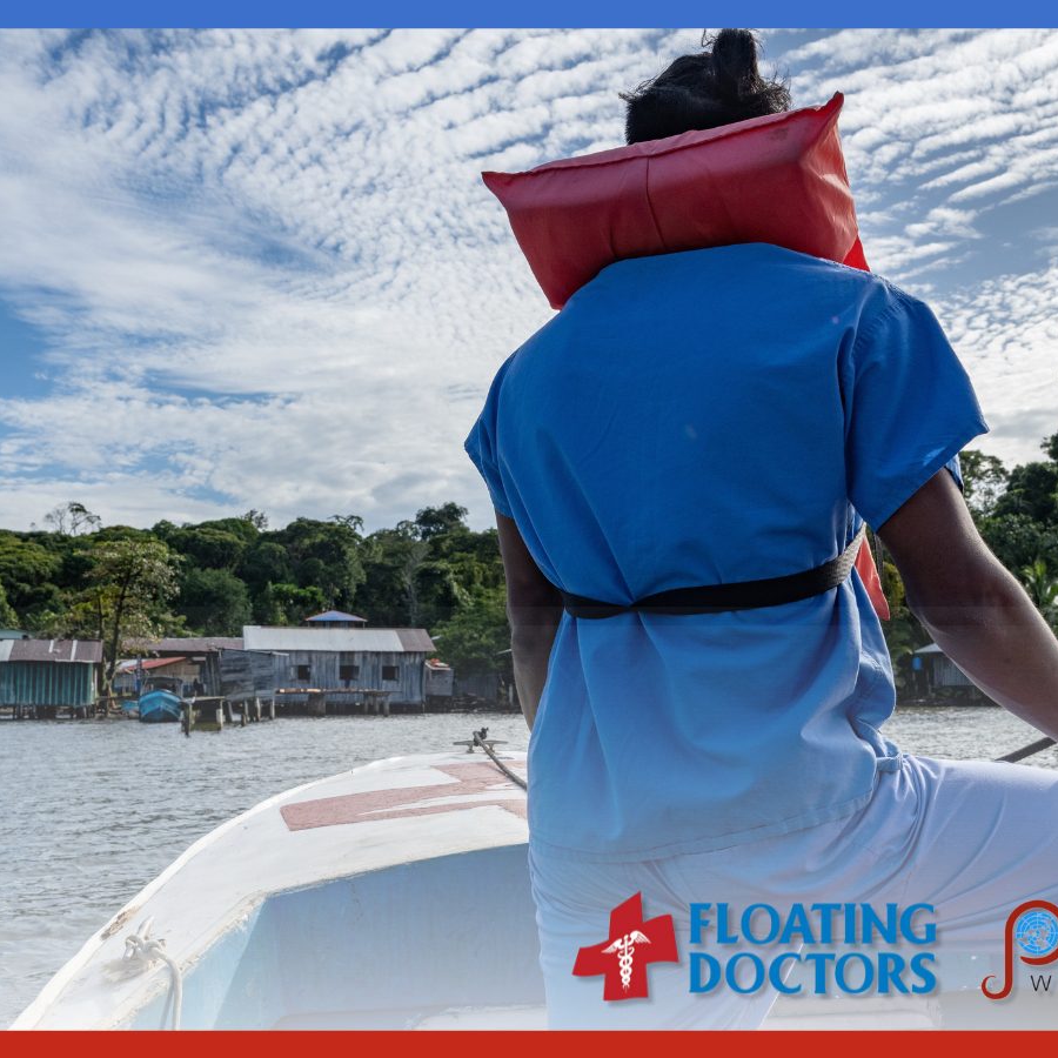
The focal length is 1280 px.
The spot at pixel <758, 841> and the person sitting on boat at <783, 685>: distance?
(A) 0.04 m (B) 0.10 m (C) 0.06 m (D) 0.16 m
(D) 0.16 m
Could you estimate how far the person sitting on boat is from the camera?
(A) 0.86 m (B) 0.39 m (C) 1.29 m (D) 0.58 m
(C) 1.29 m
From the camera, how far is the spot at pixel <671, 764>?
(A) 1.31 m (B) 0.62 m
(A) 1.31 m
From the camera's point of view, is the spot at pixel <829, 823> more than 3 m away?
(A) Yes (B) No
(B) No
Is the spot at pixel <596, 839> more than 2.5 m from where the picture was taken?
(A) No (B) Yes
(A) No
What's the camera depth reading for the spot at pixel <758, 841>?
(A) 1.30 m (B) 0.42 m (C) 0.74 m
(A) 1.30 m
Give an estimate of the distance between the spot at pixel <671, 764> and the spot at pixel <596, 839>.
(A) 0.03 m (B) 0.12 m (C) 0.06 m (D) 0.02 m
(B) 0.12 m
